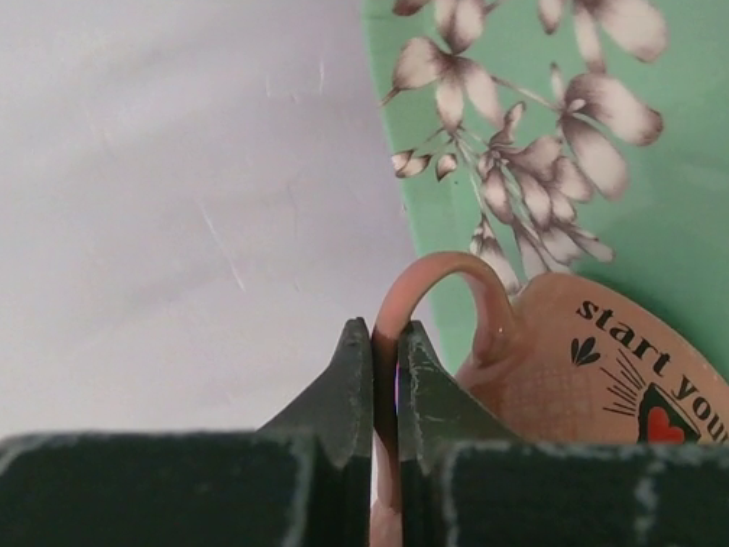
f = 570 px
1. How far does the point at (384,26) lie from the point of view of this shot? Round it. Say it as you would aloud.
seventeen centimetres
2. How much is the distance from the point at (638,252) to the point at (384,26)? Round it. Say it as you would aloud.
ten centimetres
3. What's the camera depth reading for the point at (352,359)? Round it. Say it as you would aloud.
eleven centimetres
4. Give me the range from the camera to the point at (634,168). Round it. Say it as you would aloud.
thirteen centimetres
